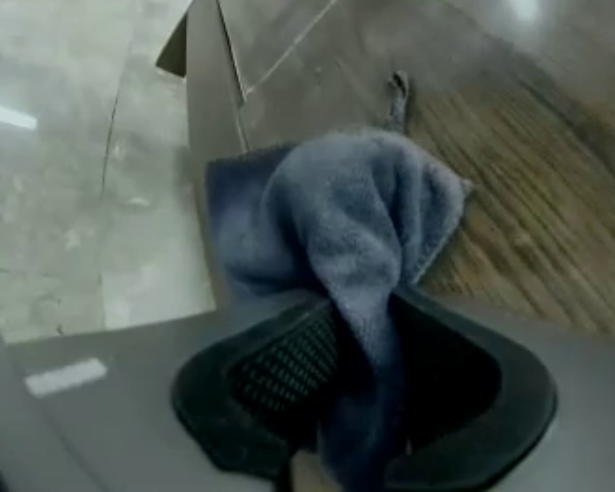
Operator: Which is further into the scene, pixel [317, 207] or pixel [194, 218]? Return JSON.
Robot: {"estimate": "pixel [194, 218]"}
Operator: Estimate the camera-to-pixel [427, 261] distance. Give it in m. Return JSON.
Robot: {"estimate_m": 0.106}
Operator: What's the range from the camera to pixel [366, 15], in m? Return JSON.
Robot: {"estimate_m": 0.117}
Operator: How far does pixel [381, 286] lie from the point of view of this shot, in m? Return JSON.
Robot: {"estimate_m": 0.102}
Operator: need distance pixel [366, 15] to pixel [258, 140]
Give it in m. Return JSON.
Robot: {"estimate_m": 0.106}
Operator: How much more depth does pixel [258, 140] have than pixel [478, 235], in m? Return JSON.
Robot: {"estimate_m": 0.082}
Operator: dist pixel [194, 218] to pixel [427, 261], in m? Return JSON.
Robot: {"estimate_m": 0.346}
